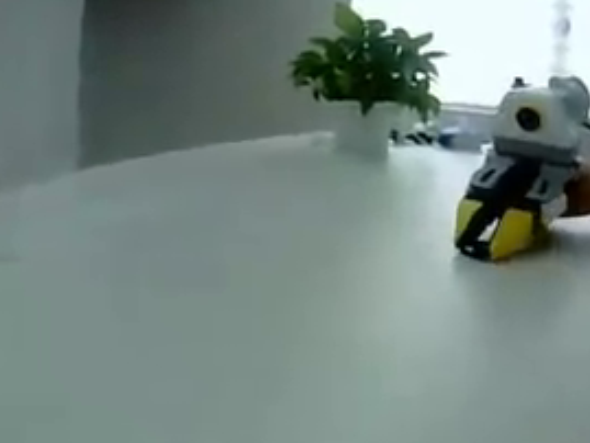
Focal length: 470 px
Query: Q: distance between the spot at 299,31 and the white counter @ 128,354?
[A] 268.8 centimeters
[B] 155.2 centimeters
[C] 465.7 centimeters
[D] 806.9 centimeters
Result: [A] 268.8 centimeters
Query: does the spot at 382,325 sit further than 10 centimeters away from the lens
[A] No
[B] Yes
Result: [B] Yes
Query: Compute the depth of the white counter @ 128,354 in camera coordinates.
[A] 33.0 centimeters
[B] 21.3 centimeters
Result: [B] 21.3 centimeters
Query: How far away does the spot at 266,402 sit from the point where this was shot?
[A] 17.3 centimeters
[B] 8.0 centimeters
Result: [A] 17.3 centimeters
